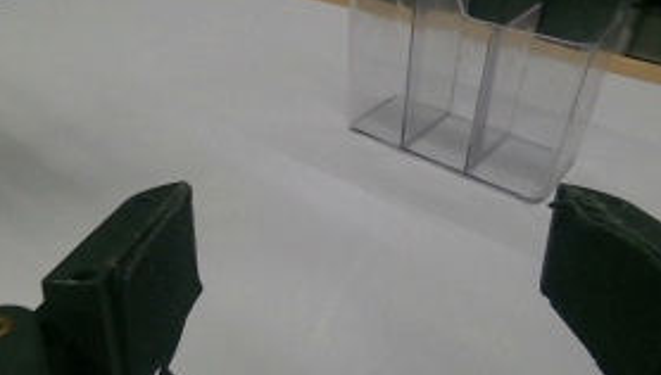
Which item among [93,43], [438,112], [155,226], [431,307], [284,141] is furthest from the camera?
[93,43]

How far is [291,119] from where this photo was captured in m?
0.339

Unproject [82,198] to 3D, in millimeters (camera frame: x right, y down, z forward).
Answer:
(-132, 6, 273)

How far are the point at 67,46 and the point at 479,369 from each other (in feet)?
1.348

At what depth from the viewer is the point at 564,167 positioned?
0.894 ft

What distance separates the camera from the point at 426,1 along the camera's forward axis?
9.82 inches

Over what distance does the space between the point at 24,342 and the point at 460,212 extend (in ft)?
0.752

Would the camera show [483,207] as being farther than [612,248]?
Yes

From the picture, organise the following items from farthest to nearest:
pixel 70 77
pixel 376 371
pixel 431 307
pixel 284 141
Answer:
pixel 70 77
pixel 284 141
pixel 431 307
pixel 376 371

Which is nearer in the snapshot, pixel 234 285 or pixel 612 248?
pixel 612 248

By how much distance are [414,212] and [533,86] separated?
8.2 centimetres

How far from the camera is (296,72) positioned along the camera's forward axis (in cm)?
39.6

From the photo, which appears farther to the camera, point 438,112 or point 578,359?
point 438,112

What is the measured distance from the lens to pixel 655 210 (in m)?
0.265

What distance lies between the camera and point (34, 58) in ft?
1.363

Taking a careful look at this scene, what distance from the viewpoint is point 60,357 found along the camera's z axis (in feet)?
0.217

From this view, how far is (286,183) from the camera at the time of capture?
0.283 metres

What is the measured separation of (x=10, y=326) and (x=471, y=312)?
0.600 ft

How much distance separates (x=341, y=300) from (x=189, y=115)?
7.34 inches

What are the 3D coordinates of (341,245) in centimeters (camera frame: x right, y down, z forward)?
(0.5, 2.8, 24.5)

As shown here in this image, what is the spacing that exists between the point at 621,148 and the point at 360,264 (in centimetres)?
18.8

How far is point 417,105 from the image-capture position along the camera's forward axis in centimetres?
28.3

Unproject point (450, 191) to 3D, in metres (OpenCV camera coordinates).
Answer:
(0.065, 0.002, 0.279)
